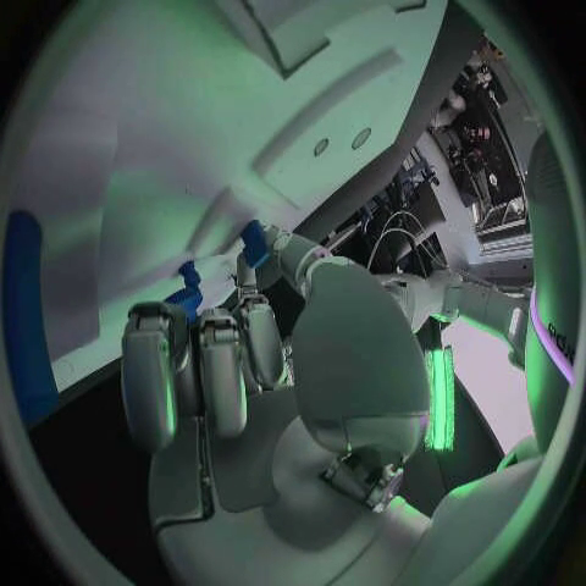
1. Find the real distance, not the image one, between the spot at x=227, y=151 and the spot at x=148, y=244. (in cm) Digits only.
6.0
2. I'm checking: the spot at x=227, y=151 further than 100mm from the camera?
nope
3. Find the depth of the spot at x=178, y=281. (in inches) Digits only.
5.2
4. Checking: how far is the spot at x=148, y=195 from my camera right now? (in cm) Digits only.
5.2
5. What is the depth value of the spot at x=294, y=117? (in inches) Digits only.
2.8
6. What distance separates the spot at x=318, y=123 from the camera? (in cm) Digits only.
7.5
